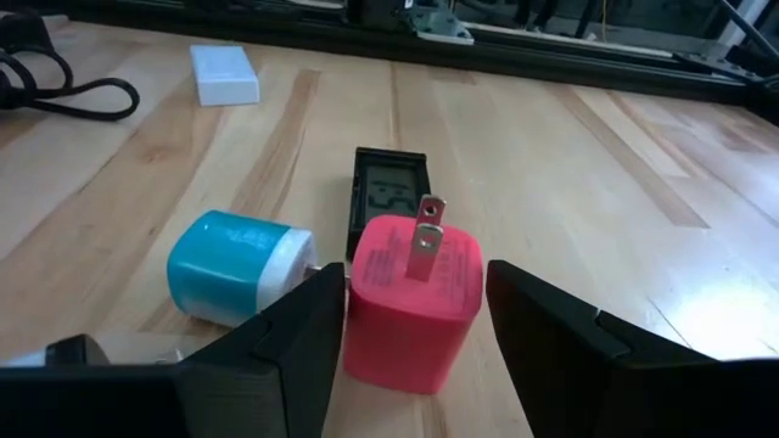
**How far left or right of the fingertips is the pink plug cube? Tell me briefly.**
Estimate: 0.5 centimetres to the left.

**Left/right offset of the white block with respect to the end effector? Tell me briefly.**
Should be 10.9 centimetres to the left.

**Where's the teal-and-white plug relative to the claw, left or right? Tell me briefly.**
Left, judging by the image.

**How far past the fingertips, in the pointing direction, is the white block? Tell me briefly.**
15.6 centimetres from the fingertips.

